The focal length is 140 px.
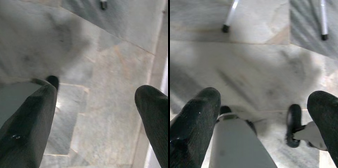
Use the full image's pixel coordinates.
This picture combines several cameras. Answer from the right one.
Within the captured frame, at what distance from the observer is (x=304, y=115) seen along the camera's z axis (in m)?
0.674

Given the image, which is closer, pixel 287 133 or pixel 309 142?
pixel 309 142

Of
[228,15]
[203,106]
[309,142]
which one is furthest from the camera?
[228,15]

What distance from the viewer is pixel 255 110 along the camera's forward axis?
2.108 ft

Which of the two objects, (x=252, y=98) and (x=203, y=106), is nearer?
(x=203, y=106)

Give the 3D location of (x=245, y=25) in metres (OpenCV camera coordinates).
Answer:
(-0.040, -0.275, 0.668)

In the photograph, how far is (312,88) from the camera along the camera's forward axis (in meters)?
0.691

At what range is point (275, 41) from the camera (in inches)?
26.83

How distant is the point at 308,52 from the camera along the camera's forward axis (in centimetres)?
70.1

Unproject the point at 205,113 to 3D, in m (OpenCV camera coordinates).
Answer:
(-0.024, 0.015, 0.071)

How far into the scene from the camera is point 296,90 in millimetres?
678

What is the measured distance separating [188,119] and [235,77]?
23.14 inches

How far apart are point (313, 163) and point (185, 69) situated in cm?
72.7

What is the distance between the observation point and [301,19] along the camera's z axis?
0.708m

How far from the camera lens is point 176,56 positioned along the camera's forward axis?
2.044 ft

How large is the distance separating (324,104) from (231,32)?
25.38 inches

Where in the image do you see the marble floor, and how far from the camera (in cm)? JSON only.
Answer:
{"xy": [257, 70], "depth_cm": 66.1}

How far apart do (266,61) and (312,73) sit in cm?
23.9
